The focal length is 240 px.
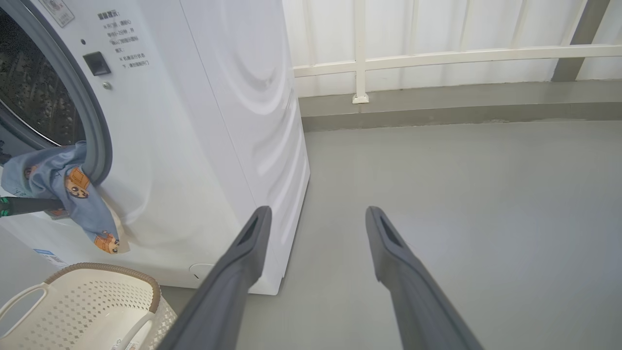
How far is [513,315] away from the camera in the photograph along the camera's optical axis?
1.223 ft

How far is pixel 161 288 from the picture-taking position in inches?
20.00

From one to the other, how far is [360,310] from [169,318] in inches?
12.81

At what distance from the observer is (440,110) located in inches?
34.05

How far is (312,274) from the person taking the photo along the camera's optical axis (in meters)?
0.497

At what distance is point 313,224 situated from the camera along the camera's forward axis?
0.603 m

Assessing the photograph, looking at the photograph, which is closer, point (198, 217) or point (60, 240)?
point (198, 217)

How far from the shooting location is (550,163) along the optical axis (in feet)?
2.097

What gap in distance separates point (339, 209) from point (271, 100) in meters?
0.340

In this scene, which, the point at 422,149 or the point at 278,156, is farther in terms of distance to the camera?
the point at 422,149

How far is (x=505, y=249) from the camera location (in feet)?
1.537

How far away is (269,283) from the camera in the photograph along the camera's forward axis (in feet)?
1.399

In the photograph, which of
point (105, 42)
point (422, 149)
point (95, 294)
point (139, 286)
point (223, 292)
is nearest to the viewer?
point (223, 292)

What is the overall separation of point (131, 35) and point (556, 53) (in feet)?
3.991

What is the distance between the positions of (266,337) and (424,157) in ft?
2.128

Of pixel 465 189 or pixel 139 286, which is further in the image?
pixel 465 189

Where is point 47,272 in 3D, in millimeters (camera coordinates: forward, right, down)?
(589, -698, 262)

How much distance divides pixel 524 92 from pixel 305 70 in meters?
0.845

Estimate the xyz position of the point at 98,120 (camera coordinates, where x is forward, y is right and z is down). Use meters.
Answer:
(0.272, -0.250, -0.063)

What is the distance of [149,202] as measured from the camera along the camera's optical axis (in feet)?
1.053

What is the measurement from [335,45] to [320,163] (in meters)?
0.472

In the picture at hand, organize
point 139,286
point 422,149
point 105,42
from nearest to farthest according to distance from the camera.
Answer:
point 105,42, point 139,286, point 422,149

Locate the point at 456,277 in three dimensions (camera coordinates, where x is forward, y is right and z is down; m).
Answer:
(0.440, 0.276, 0.196)
